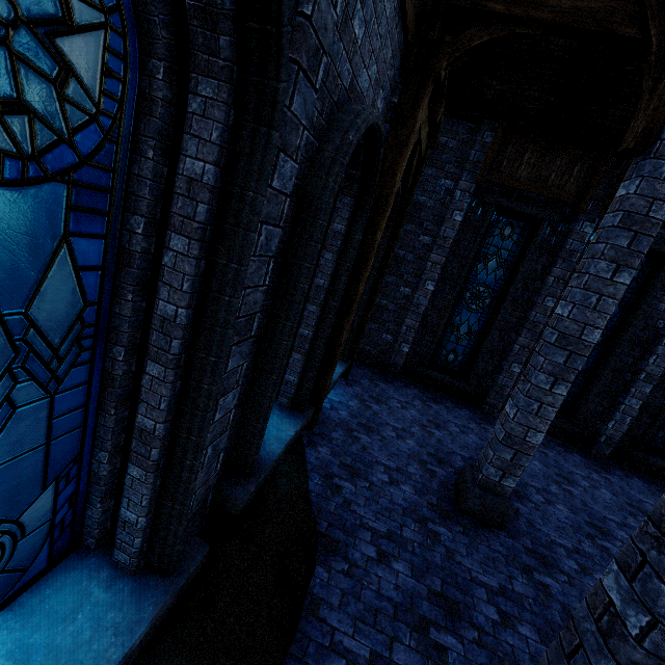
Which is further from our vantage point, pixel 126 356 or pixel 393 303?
pixel 393 303

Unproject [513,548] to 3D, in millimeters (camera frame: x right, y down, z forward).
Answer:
(2692, 3202, 4938)

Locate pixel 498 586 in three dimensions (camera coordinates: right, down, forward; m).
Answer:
(2.10, 3.22, 4.22)

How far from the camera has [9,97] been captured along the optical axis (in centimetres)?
123

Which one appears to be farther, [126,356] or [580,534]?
[580,534]

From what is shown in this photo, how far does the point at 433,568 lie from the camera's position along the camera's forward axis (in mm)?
4168

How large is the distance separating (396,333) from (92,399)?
8.57m

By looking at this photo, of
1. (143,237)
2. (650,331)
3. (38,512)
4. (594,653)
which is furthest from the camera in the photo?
(650,331)

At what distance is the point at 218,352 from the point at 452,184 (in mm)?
8760

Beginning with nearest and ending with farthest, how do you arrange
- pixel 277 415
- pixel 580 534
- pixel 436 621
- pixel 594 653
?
pixel 594 653 → pixel 436 621 → pixel 277 415 → pixel 580 534

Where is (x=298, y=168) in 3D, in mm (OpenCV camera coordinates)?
(-278, -1347, 2736)

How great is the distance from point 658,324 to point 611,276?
627cm

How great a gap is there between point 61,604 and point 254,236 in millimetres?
2717

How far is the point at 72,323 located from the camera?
5.89 feet

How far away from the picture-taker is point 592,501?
692 cm

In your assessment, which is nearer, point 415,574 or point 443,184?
point 415,574

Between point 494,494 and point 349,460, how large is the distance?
230cm

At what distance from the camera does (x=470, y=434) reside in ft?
26.5

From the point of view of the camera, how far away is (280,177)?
2361 millimetres

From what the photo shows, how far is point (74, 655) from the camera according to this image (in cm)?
202

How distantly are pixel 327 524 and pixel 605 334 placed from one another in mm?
9060

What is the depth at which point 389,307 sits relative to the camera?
9859 millimetres

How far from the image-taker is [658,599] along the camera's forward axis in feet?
6.53
